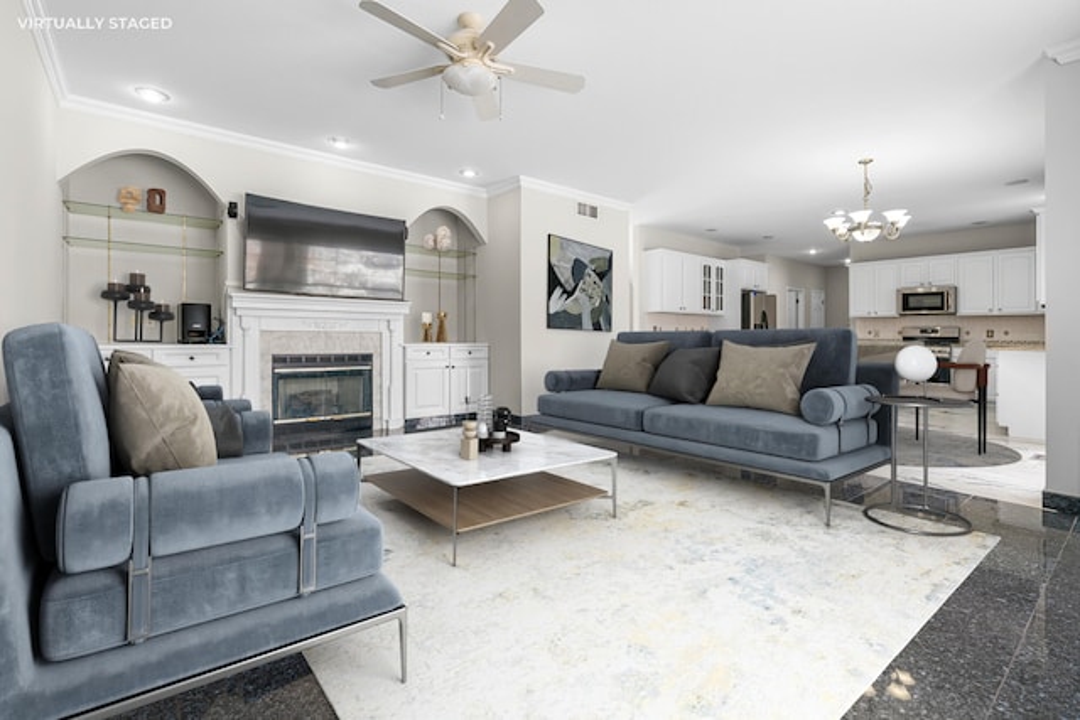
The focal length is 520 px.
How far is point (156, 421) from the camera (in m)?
1.349
